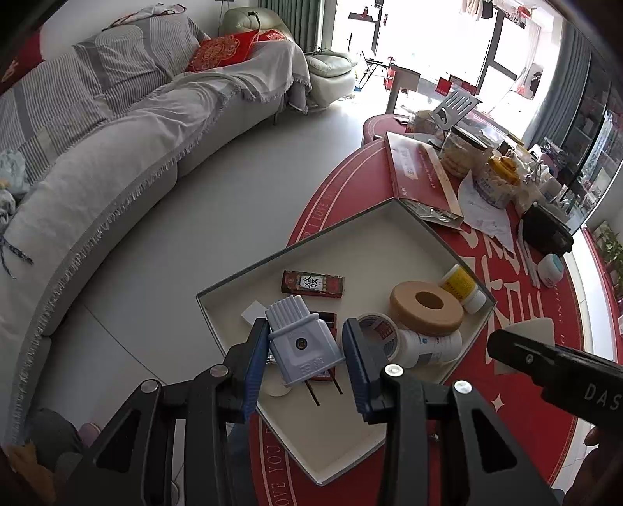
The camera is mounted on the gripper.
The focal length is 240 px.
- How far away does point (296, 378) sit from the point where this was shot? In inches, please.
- Approximately 4.1 inches
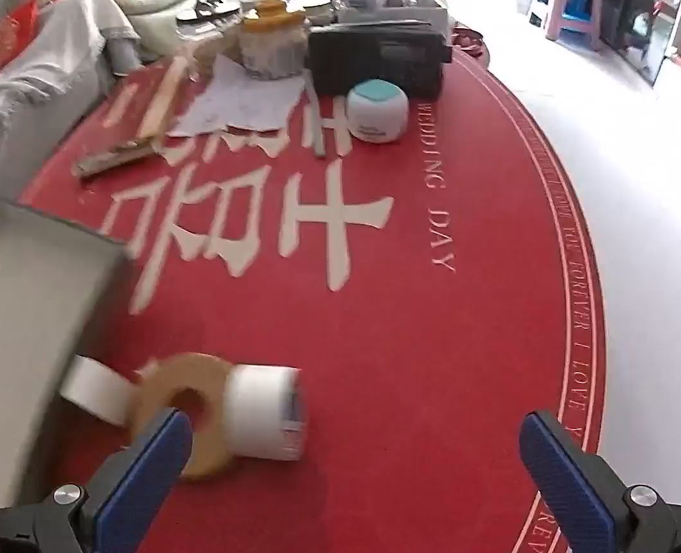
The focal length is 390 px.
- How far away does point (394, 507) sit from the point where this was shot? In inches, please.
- Approximately 7.7 inches
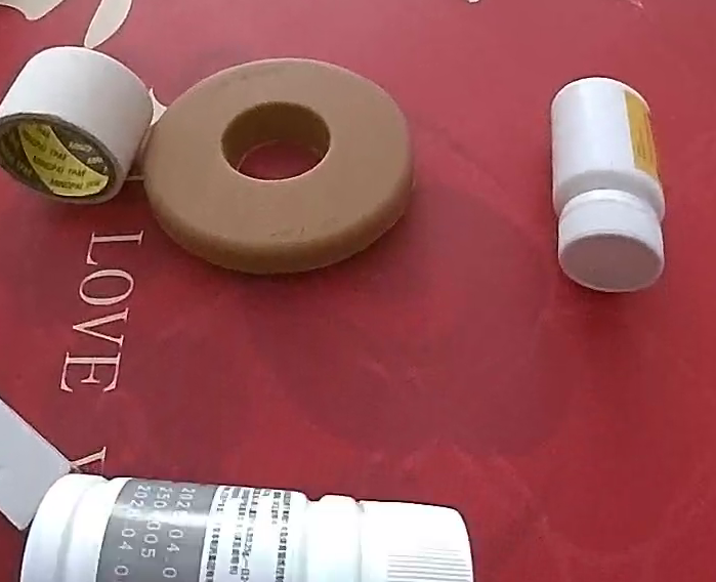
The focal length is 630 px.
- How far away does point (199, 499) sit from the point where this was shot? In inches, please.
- Approximately 3.6 inches
